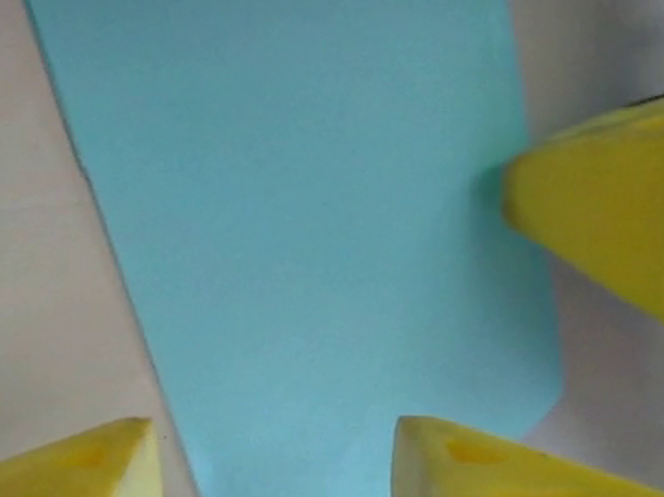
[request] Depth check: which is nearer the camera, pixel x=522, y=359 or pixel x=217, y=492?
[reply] Pixel x=217, y=492 is in front.
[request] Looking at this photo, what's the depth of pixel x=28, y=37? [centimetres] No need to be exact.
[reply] 10 cm.
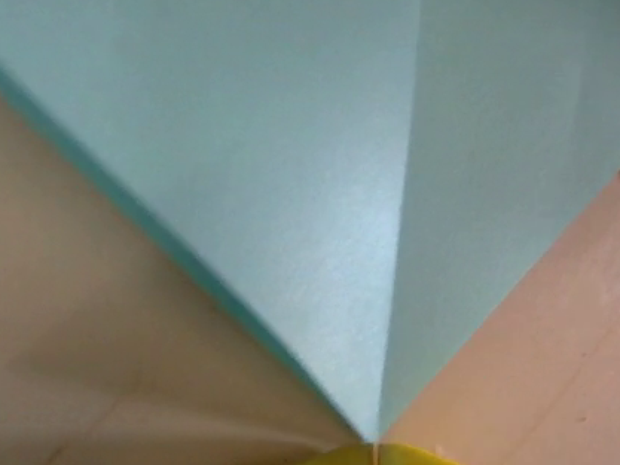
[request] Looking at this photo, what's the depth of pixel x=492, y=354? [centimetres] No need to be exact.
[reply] 10 cm.
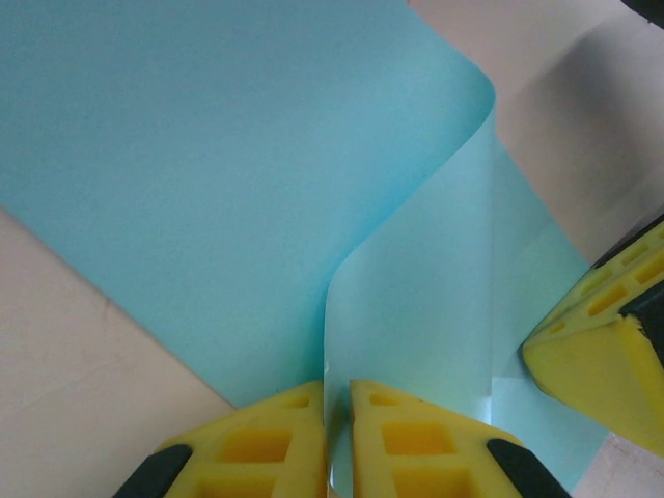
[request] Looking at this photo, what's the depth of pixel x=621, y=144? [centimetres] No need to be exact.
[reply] 14 cm.
